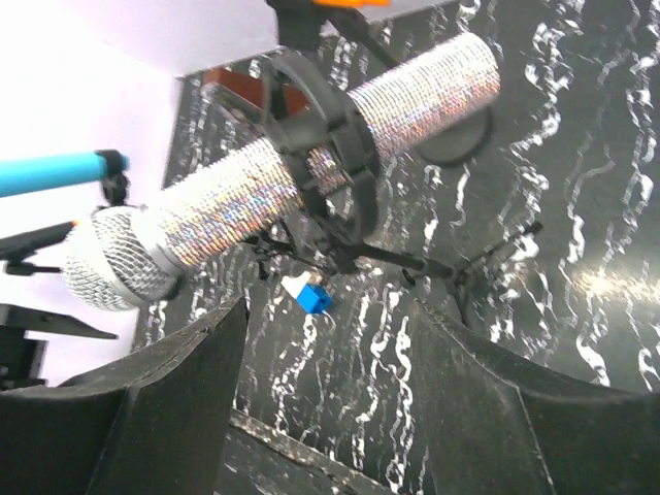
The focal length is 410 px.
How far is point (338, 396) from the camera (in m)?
0.61
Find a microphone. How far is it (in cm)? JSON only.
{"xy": [46, 172], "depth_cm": 38.4}
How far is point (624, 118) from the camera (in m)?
0.44
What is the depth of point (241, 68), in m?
0.88
